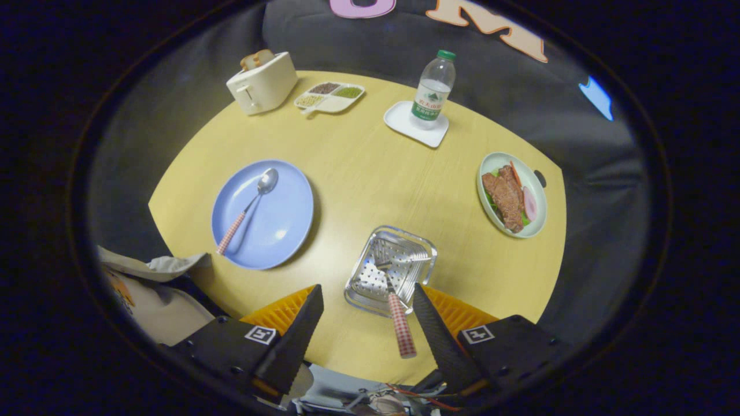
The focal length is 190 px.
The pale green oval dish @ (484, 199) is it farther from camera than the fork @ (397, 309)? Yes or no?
yes
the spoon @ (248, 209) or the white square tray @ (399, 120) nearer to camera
The spoon is closer.
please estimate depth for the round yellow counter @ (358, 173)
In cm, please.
I'd say 33cm.
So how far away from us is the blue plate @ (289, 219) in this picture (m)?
The depth is 0.29m.
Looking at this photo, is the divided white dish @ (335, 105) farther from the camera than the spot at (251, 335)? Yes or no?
yes
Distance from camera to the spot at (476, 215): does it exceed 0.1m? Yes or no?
yes
